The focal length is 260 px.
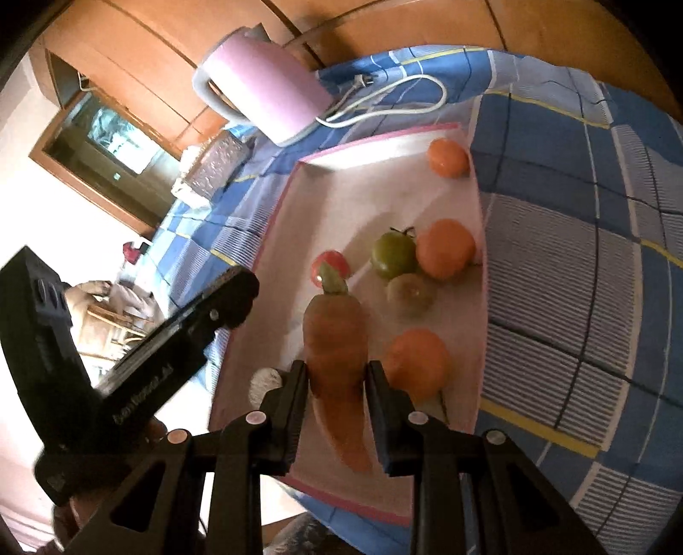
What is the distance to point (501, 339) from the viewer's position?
131 mm

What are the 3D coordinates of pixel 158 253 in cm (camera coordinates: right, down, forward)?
(-52.9, -13.1, 64.4)

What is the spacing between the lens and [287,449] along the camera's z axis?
0.069 metres

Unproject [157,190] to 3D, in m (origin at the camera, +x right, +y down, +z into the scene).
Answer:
(-2.722, -1.646, 3.081)

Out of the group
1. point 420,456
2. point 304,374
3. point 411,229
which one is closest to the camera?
point 420,456

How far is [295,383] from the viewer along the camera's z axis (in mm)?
98

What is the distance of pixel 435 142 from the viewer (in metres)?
0.179

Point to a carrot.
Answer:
[337,342]

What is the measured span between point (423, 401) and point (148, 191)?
14.645 feet

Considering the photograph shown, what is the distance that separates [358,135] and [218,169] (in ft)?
1.089

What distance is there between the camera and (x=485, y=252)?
127 millimetres

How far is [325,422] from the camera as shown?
0.107 metres

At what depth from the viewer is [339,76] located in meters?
0.388

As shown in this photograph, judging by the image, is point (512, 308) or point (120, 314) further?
point (120, 314)

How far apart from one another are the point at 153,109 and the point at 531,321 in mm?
1449

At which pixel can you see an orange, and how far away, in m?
(421,363), 0.120 m

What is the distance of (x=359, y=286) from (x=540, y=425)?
15.7 centimetres

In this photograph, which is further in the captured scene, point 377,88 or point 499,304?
point 377,88

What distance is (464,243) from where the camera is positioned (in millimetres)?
133
